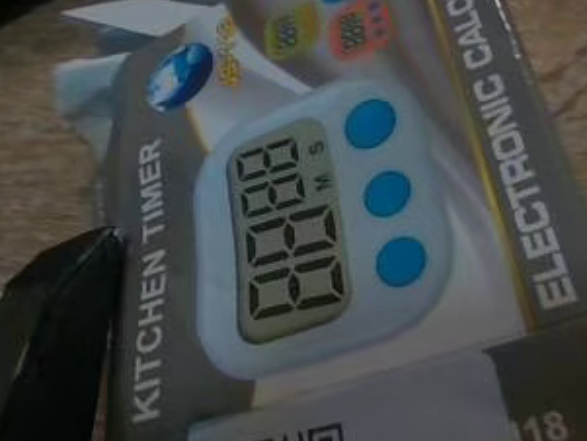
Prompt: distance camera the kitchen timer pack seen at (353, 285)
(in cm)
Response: 9.8 centimetres

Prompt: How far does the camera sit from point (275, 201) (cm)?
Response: 10.9 centimetres

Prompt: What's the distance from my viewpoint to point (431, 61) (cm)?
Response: 10.8 centimetres

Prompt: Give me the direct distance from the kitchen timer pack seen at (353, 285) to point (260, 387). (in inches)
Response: 0.6 inches

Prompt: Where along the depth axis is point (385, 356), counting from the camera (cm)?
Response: 9.2 centimetres

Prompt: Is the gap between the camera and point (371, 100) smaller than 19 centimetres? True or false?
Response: True

